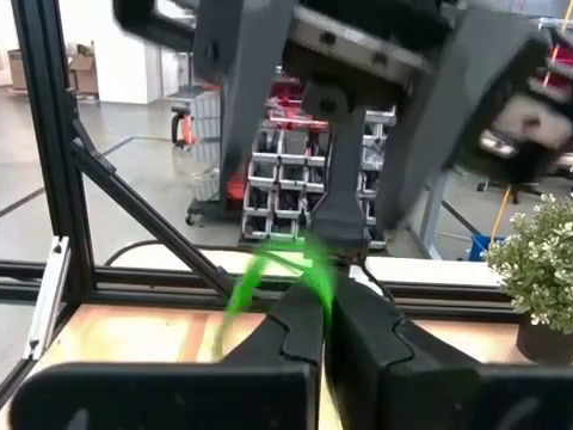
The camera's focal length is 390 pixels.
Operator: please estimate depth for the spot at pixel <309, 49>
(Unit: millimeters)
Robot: 139
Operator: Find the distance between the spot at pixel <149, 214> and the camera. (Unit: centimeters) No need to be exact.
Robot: 50
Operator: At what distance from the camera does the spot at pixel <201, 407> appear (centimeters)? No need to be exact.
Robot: 3
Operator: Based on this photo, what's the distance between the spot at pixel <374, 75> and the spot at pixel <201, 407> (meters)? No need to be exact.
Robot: 0.13
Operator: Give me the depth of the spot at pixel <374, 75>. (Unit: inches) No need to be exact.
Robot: 6
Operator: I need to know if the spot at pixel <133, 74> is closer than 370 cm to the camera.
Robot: nope
